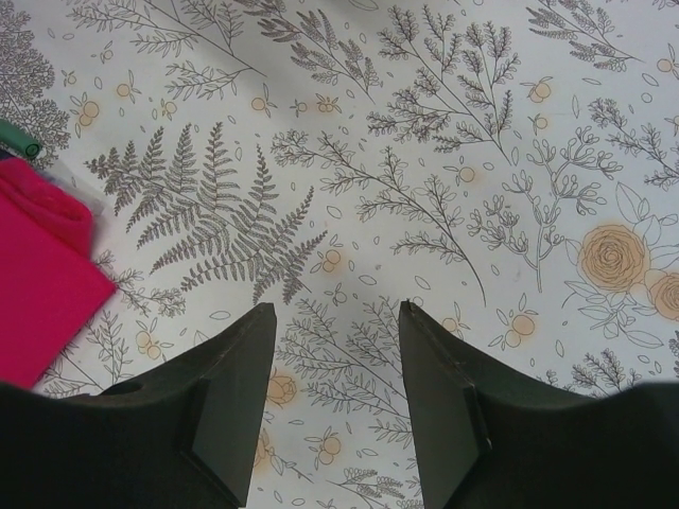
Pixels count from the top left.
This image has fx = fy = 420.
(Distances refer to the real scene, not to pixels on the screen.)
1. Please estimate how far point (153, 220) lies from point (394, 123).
159 millimeters
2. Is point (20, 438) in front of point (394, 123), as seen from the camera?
yep
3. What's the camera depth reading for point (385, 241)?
248 millimeters
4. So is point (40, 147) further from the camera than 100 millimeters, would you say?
yep
